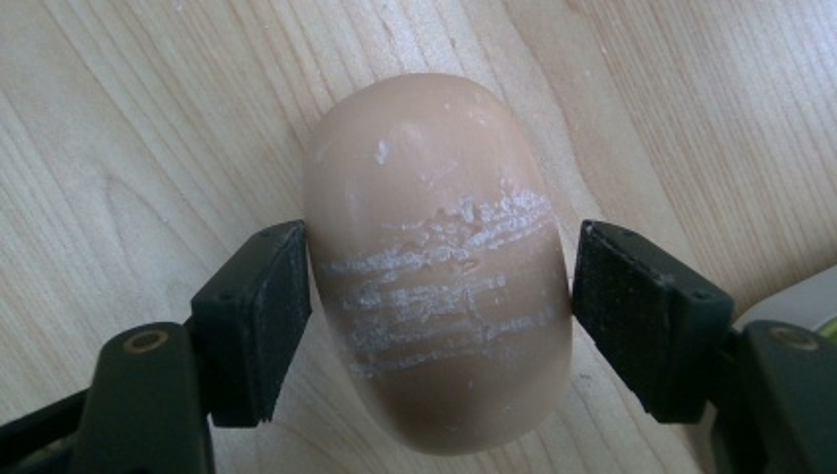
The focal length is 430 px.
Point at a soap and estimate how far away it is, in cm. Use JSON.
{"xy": [443, 263], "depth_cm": 7.8}
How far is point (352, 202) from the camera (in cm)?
7.8
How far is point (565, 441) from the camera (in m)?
0.125
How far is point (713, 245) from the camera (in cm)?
12.4
